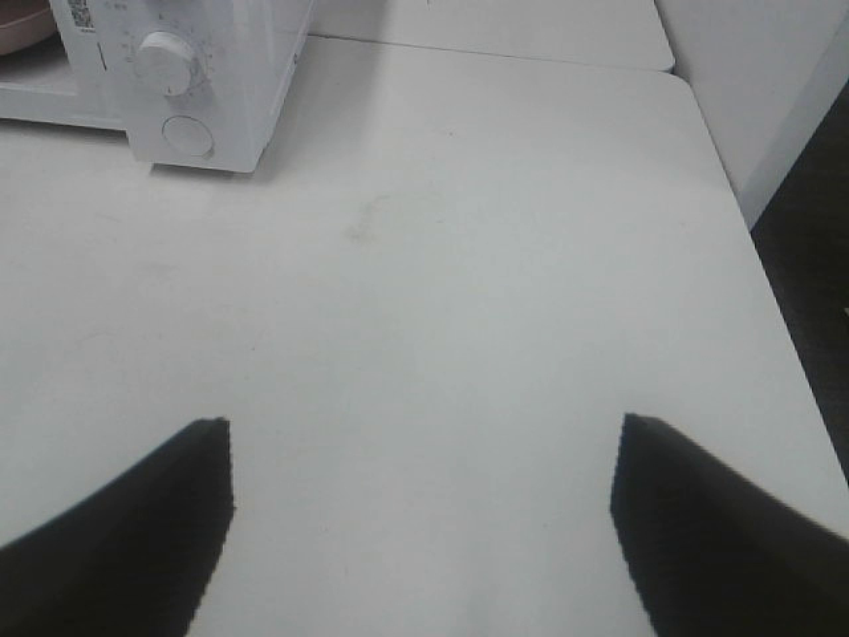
**Would a 22 cm advance of the TCP along its approach vector fall short of the microwave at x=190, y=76?
a) Yes
b) No**
a) Yes

**Is the microwave left or right of the gripper, and by how much?
a) left 14.2 cm
b) right 14.2 cm**
a) left 14.2 cm

**The round button at x=190, y=138: offset from the fingertips, in the hand frame?
a) left 16.0 cm, then up 0.6 cm, then forward 38.8 cm
b) right 16.0 cm, then up 0.6 cm, then forward 38.8 cm**
a) left 16.0 cm, then up 0.6 cm, then forward 38.8 cm

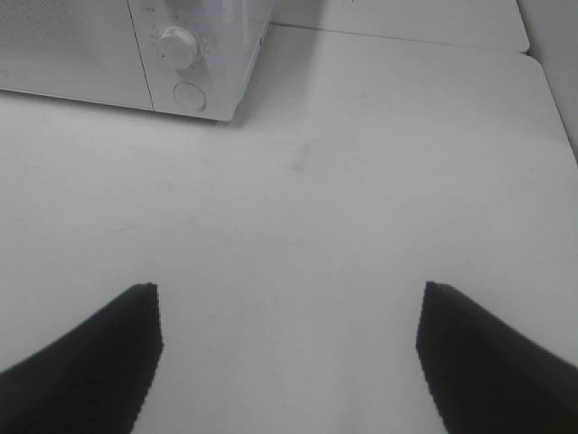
**Would a 20 cm advance of the TCP along its approach vector fall short of the round button at x=190, y=95?
a) No
b) Yes**
b) Yes

**Is the round button at x=190, y=95 left or right of the gripper, and by how much?
a) left 9.8 cm
b) right 9.8 cm**
a) left 9.8 cm

**The microwave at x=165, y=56: offset from the fingertips, in the hand frame?
a) left 11.0 cm, then down 4.6 cm, then forward 35.3 cm
b) right 11.0 cm, then down 4.6 cm, then forward 35.3 cm
c) right 11.0 cm, then up 4.6 cm, then forward 35.3 cm
d) left 11.0 cm, then up 4.6 cm, then forward 35.3 cm**
d) left 11.0 cm, then up 4.6 cm, then forward 35.3 cm

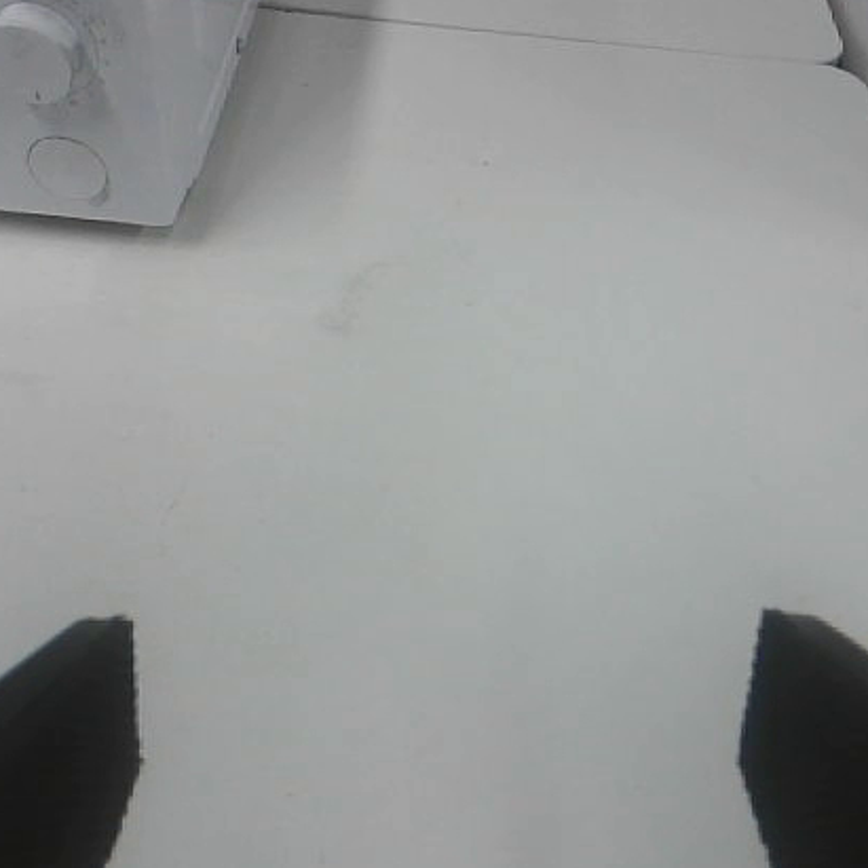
**Would a 15 cm advance of the TCP along its approach vector fall short of the microwave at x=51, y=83?
a) Yes
b) No**
a) Yes

**Is the microwave left or right of the gripper, and by how much?
a) left 15.0 cm
b) right 15.0 cm**
a) left 15.0 cm

**The round button at x=70, y=172: offset from the fingertips, in the hand frame?
a) right 16.0 cm, then up 0.6 cm, then forward 38.8 cm
b) left 16.0 cm, then up 0.6 cm, then forward 38.8 cm**
b) left 16.0 cm, then up 0.6 cm, then forward 38.8 cm

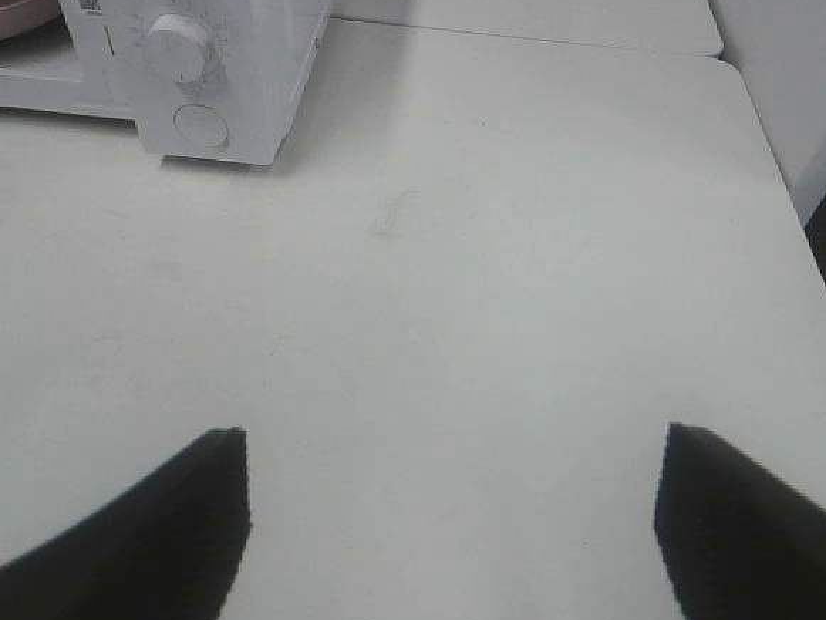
**Would a 10 cm advance of the TCP along its approach vector fall short of the microwave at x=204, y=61?
a) Yes
b) No**
a) Yes

**Is the round button at x=204, y=128 left or right of the gripper, and by how much?
a) left 16.0 cm
b) right 16.0 cm**
a) left 16.0 cm

